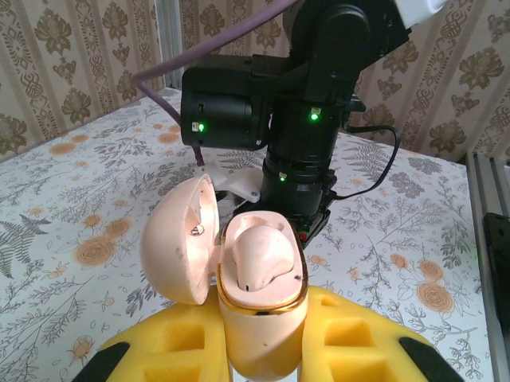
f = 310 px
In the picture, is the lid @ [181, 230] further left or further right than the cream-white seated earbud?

left

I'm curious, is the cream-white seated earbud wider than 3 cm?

No.

